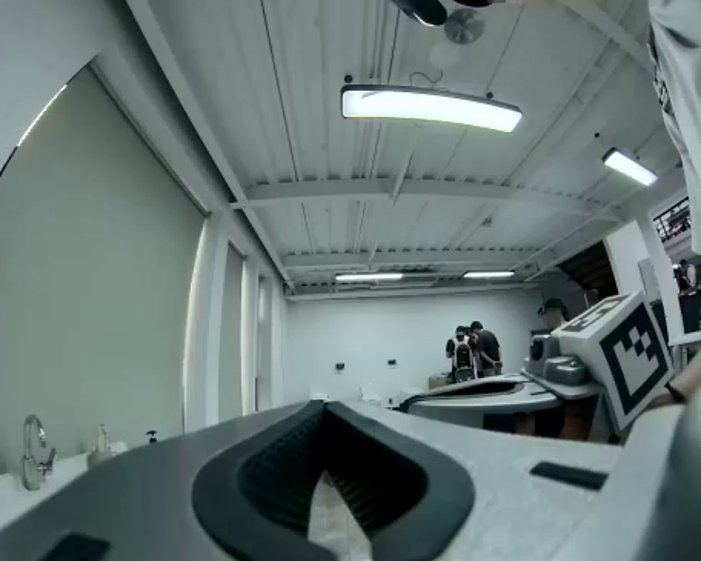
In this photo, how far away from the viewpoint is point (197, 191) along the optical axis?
1.634m

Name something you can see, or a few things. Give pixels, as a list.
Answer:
- faucet (36,448)

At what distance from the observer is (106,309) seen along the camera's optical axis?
0.803 metres

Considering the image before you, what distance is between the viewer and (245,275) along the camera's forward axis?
302.3cm

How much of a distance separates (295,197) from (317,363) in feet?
10.796

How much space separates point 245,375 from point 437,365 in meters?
3.692

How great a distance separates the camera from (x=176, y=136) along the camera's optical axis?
112.4cm

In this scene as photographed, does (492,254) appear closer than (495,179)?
No

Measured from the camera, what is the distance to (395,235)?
3.434 m

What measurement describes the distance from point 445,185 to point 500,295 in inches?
149.80

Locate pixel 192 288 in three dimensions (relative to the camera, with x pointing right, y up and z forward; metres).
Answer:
(-1.356, -0.059, 1.724)

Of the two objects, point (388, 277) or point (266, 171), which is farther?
point (388, 277)

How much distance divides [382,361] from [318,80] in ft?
14.487

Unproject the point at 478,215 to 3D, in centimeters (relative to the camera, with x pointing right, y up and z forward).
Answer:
(178.7, 89.4, 300.2)

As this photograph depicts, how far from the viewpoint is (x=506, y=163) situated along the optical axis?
6.811ft

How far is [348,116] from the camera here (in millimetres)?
1215

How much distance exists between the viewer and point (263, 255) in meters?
3.316
